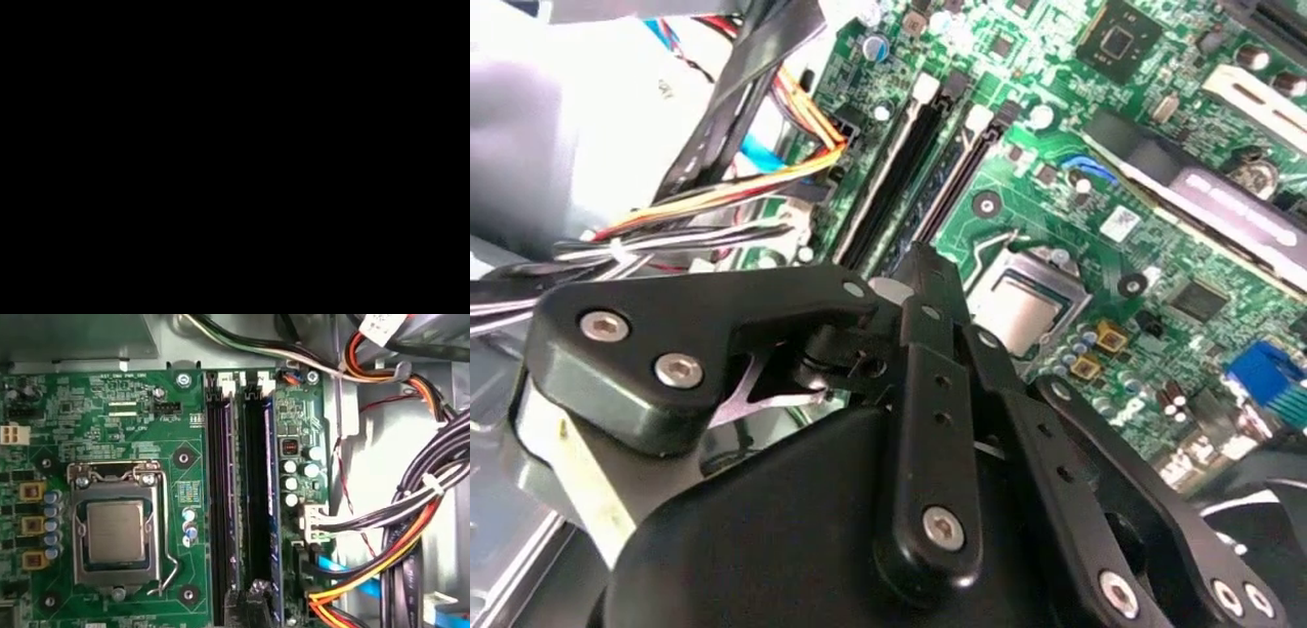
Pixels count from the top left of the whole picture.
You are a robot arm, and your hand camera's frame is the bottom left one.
Edge to edge, the processor socket located at (115, 536) spans 3.1 centimetres.
From the lens, the processor socket located at (115, 536) is about 21.7 centimetres away.
